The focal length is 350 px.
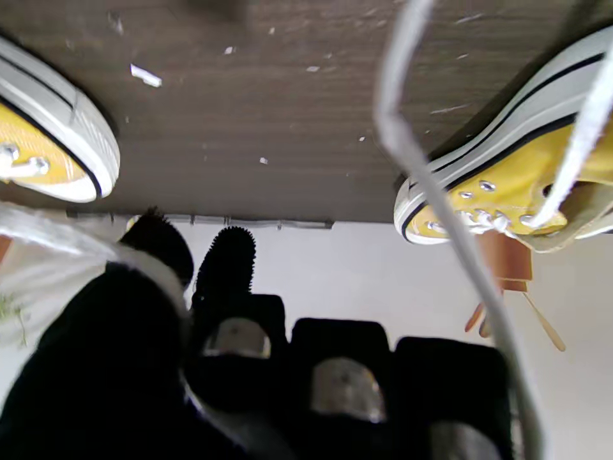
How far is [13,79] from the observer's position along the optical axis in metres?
0.135

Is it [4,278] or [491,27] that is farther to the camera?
[4,278]

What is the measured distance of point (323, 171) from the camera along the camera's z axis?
0.974 ft

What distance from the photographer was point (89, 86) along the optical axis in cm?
17.7

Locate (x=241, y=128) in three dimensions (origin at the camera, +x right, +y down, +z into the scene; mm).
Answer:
(-43, -66, 227)

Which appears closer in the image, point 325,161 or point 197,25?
point 197,25

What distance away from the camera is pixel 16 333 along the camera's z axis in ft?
1.308

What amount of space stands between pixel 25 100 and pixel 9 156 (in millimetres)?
41

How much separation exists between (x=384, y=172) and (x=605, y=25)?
15.9 cm

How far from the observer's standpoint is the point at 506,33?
0.154 meters

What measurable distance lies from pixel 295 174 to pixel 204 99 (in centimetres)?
12.3

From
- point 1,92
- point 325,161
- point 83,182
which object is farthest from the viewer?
point 325,161

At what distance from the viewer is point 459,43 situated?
15.9cm

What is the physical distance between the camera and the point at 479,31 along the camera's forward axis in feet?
0.500

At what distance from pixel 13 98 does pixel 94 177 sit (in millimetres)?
66

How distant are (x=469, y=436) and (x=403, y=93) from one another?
0.565 ft

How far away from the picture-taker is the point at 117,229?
45.6cm

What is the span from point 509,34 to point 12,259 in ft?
1.877

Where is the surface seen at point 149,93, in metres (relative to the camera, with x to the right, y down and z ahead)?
(-0.087, -0.075, 0.186)

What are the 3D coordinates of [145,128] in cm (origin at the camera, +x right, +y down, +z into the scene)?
(-10.7, -6.8, 22.2)

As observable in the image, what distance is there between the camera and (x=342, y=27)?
5.77 inches

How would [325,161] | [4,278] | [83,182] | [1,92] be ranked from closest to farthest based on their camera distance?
[1,92]
[83,182]
[325,161]
[4,278]

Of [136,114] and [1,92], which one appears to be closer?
[1,92]
